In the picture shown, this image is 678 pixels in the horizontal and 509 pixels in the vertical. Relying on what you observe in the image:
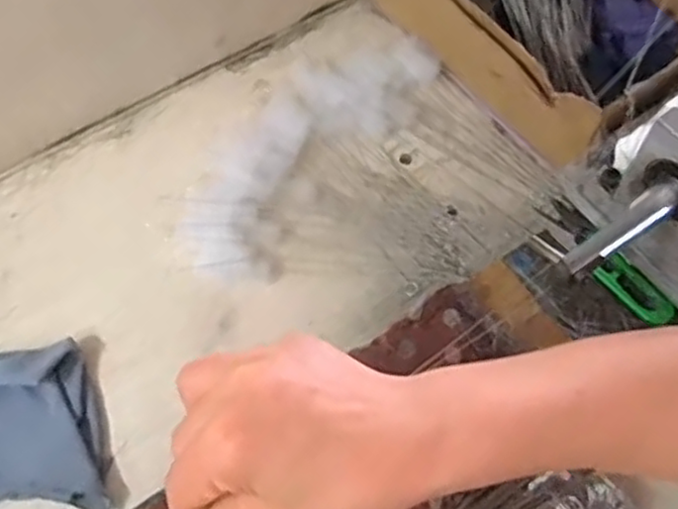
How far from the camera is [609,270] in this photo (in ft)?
1.535

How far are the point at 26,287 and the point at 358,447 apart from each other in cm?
37.1

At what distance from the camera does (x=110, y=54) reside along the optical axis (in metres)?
0.545

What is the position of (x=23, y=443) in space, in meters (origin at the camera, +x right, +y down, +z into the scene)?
(-0.208, 0.125, 0.463)

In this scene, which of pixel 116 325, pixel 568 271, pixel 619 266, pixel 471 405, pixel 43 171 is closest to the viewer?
pixel 471 405

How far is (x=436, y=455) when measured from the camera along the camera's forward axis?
258 mm

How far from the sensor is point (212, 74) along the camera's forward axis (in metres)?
0.616

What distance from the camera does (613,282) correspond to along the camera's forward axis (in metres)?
0.463

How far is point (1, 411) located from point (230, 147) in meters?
0.250

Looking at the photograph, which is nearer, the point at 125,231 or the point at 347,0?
the point at 125,231

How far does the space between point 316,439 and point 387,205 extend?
12.67 inches

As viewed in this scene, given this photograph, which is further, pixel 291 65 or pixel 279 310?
pixel 291 65

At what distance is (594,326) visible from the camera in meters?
0.451

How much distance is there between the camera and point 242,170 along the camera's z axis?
543mm

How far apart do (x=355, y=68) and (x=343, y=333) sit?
9.14 inches

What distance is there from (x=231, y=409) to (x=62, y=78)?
0.386m

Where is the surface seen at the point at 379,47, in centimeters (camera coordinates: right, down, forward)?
(3.7, -18.4, 60.7)

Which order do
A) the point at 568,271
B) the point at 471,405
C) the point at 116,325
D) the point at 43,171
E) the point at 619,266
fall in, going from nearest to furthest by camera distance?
1. the point at 471,405
2. the point at 568,271
3. the point at 619,266
4. the point at 116,325
5. the point at 43,171

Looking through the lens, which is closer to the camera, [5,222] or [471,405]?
[471,405]

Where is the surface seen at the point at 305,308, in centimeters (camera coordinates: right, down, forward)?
(-2.5, 4.0, 51.5)

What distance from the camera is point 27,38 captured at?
19.53 inches

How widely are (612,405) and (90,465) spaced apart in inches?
13.31

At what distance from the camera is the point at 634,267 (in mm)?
462
